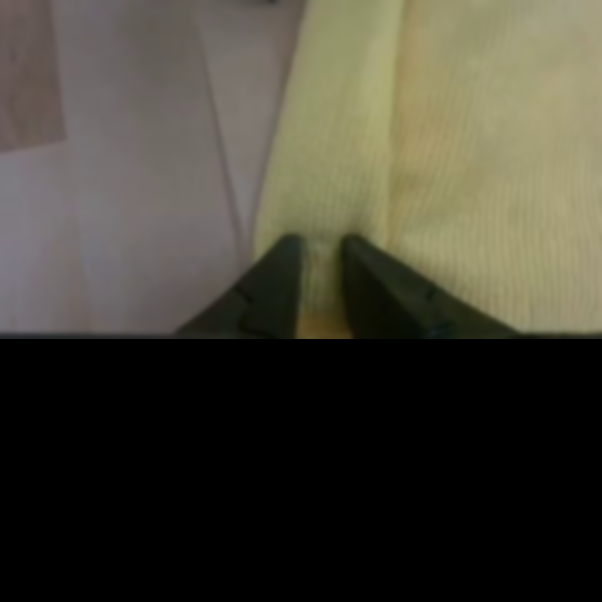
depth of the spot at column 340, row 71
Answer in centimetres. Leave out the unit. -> 11.3
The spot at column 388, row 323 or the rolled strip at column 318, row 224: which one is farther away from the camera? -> rolled strip at column 318, row 224
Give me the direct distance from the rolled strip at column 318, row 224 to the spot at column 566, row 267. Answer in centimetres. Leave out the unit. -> 6.8
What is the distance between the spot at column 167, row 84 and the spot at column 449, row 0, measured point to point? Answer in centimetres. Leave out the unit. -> 8.9
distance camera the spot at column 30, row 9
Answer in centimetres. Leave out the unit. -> 11.0
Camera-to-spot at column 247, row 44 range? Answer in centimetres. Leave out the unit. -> 11.7
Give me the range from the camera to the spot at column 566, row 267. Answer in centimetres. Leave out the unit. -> 11.0
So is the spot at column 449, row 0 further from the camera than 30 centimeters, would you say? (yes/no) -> no
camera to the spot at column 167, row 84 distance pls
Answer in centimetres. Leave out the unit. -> 11.1
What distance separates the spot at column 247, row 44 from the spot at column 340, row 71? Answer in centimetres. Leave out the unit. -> 2.8
